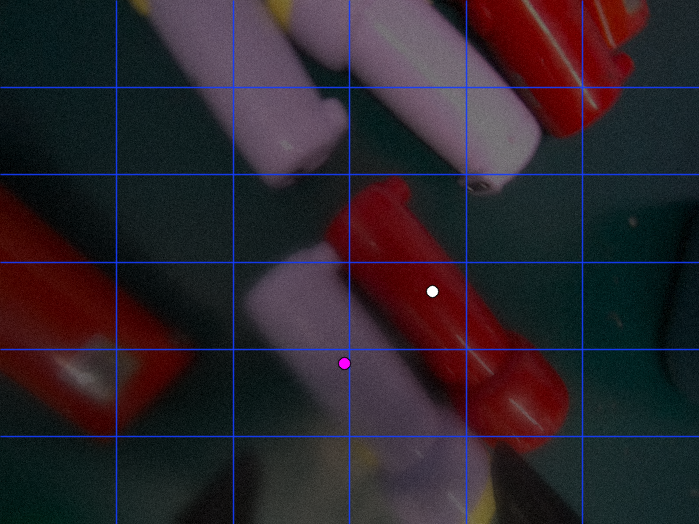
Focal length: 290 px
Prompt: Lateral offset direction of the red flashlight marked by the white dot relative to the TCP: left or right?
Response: right

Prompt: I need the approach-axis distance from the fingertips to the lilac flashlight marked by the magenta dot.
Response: around 0.7 in

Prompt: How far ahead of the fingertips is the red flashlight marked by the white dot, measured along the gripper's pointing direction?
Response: around 1.4 in

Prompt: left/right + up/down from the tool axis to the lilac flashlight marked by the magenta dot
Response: left 0.4 in, up 0.6 in

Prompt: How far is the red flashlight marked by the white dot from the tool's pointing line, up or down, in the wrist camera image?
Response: up 1.3 in

